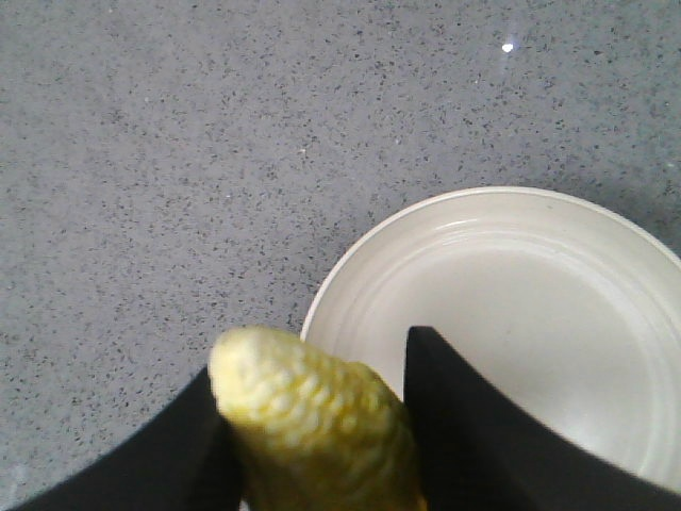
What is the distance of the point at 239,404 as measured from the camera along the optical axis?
9.2 cm

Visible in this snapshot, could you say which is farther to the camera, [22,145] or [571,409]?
[22,145]

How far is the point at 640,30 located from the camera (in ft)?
0.969

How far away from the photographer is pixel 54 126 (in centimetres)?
39.6

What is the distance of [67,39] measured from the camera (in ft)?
1.376

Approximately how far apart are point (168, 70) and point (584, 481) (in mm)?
379

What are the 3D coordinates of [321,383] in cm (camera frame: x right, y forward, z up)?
(-0.1, 9.6, -2.7)

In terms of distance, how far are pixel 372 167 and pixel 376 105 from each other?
0.136ft

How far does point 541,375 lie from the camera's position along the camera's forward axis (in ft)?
0.839

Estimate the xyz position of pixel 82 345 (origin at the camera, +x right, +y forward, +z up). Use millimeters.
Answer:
(-156, 336, -71)

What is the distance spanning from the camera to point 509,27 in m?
0.318

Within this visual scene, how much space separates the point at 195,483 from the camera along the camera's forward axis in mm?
66

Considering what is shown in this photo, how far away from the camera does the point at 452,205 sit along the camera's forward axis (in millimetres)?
269

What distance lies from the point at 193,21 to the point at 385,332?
0.268 metres

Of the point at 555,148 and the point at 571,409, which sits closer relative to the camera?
the point at 571,409

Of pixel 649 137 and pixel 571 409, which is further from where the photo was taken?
pixel 649 137

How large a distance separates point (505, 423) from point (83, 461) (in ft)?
1.013
